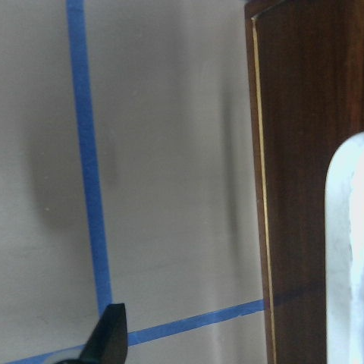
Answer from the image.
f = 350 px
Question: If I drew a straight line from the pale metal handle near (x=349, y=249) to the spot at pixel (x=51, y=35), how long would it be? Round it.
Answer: about 0.20 metres

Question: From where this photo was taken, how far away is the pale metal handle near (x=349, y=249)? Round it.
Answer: about 0.12 metres

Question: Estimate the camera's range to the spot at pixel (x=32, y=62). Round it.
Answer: about 0.21 metres

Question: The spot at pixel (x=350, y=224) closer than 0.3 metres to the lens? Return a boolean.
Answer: true

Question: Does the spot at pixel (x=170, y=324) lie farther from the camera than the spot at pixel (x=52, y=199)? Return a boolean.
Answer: true

